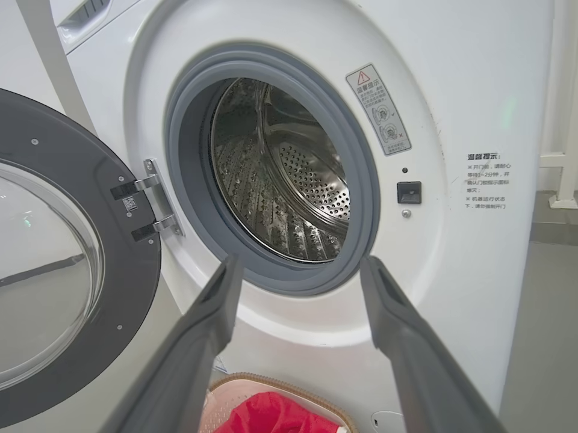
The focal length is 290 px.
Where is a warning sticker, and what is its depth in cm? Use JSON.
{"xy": [379, 109], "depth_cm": 25.4}
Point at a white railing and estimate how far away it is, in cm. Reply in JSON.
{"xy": [575, 157], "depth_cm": 75.9}
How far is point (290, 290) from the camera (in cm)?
42.9
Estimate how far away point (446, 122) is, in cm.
22.0
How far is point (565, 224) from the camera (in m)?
0.765
